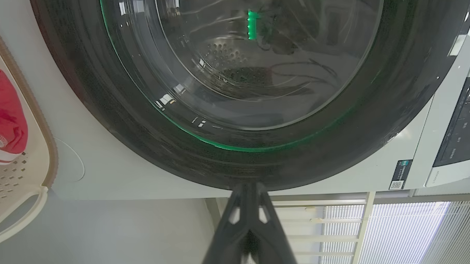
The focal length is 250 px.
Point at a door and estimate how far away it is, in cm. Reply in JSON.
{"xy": [124, 123], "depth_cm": 34.3}
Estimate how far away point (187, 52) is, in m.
0.364
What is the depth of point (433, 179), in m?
0.435
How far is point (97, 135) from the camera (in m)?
0.406
